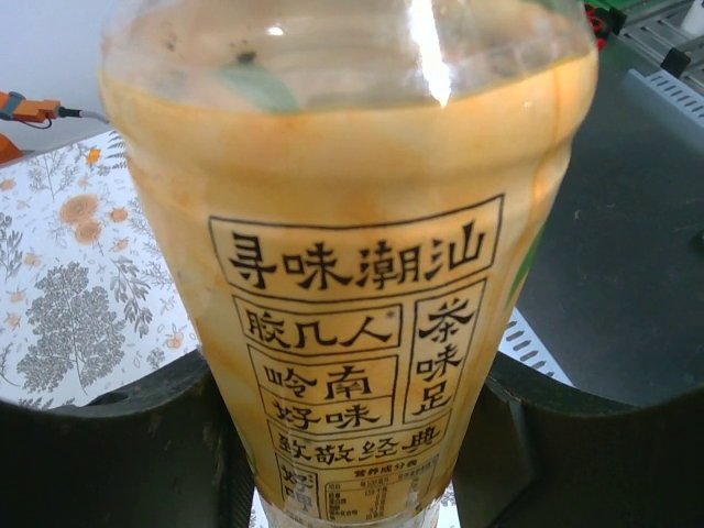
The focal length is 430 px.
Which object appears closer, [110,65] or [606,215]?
[110,65]

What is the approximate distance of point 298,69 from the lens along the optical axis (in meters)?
0.043

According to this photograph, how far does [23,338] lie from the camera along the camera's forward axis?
0.437 m

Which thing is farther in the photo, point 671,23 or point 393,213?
point 671,23

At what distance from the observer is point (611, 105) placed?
547mm

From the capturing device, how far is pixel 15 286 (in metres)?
0.469

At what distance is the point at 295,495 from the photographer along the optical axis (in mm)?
87

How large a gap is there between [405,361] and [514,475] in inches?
1.28

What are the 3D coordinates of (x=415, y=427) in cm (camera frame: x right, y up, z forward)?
(1.2, -2.8, 7.4)

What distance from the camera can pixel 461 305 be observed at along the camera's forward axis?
0.059 meters

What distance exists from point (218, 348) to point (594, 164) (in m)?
0.548

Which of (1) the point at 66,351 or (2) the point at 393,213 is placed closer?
(2) the point at 393,213

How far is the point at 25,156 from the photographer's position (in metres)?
0.576

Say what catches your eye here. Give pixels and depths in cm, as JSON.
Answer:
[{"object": "printed label", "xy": [352, 331], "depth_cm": 5.7}]

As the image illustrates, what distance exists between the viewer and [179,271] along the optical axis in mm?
60

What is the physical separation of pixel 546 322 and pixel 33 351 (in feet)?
1.662

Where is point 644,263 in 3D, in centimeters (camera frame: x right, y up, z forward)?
(30.0, 0.1, 43.3)

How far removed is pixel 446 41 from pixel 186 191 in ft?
0.107
